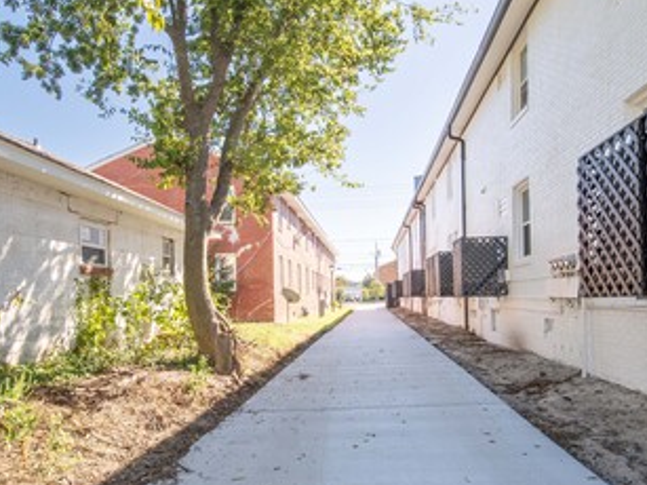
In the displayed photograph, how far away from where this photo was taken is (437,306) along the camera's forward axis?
20115 mm

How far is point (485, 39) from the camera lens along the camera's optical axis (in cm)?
1011

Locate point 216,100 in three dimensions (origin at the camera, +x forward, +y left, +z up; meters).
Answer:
(7.72, 1.40, 1.86)

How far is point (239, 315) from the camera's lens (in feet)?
60.8

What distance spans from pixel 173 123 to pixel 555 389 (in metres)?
6.58

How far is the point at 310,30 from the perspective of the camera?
732 cm

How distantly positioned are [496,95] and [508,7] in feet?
8.94

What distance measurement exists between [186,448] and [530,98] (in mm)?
7804

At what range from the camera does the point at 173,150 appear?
7.96 meters

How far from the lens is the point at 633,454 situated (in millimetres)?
3542

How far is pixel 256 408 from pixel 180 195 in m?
15.5

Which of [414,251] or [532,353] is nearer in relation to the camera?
[532,353]

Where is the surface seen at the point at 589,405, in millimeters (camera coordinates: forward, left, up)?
(5019, -2642, -1634)

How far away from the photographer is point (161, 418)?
197 inches

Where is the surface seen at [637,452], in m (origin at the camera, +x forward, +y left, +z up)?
(3.58, -2.26, -1.52)

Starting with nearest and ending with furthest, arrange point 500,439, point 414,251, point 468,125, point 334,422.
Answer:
point 500,439 → point 334,422 → point 468,125 → point 414,251

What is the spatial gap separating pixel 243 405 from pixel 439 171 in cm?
1419

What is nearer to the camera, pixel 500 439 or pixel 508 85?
pixel 500 439

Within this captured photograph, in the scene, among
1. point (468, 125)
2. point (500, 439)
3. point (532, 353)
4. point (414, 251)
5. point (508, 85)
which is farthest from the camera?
point (414, 251)

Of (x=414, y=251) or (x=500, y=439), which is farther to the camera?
(x=414, y=251)

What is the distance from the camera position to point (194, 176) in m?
7.79

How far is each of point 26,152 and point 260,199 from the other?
13.3 feet

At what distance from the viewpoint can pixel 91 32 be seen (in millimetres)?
7447
